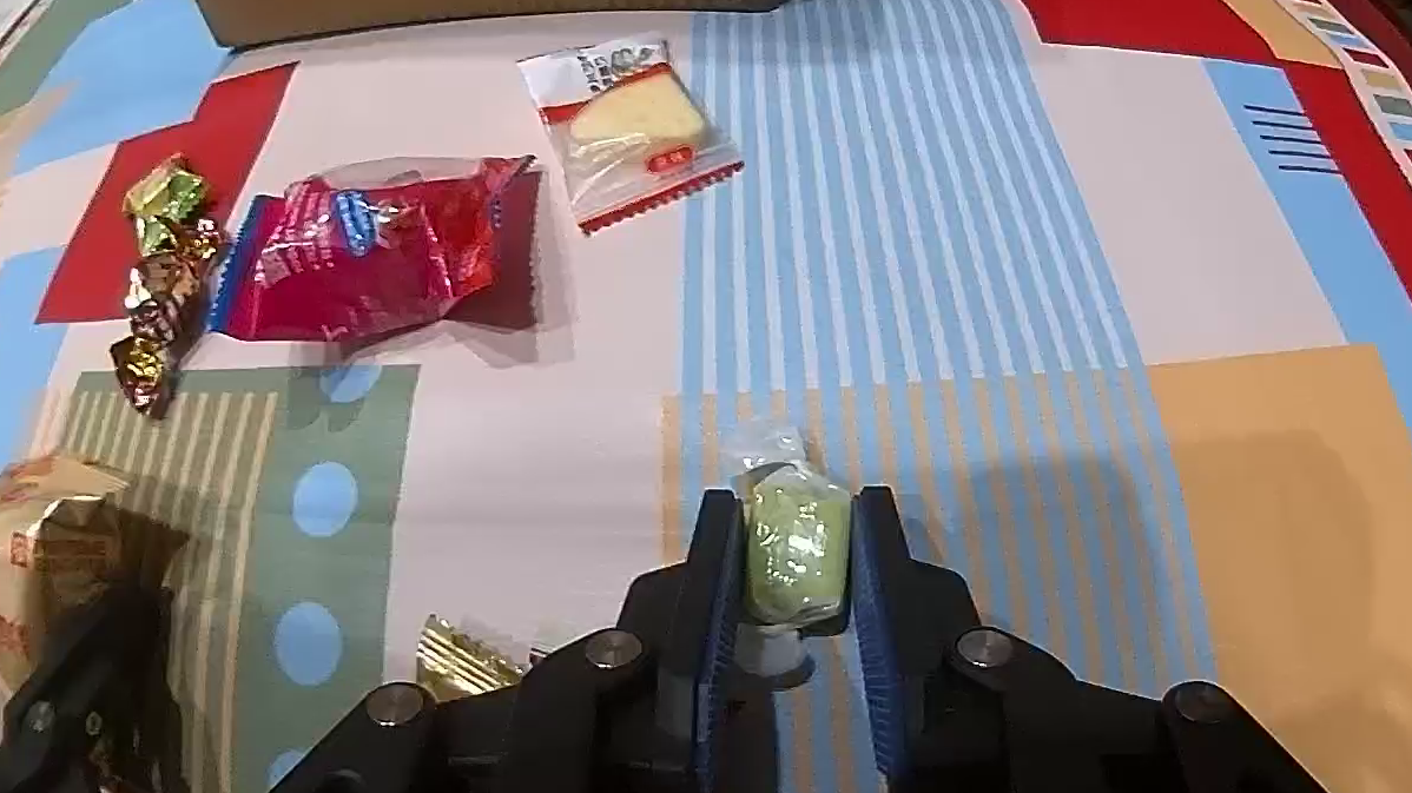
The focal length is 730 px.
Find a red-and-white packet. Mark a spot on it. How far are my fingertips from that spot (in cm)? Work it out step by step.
Where the fingertips would meet: at (800, 515), depth: about 12.9 cm
Red-and-white packet: at (629, 132), depth: about 17.2 cm
Forward = object depth - fingertip depth = 17.2 - 12.9 = 4.3 cm
Right of the fingertips: about -4.1 cm
Down from the fingertips: about -8.1 cm
Total distance = sqrt(forward^2 + right^2 + down^2) = sqrt(4.3^2 + (-4.1)^2 + (-8.1)^2) = 10.0 cm
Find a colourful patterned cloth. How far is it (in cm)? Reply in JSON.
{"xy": [1108, 239], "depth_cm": 16.6}
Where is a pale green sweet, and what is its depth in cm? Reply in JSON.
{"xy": [793, 515], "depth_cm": 11.8}
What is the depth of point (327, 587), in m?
0.116
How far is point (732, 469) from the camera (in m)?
0.134
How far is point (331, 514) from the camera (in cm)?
12.5
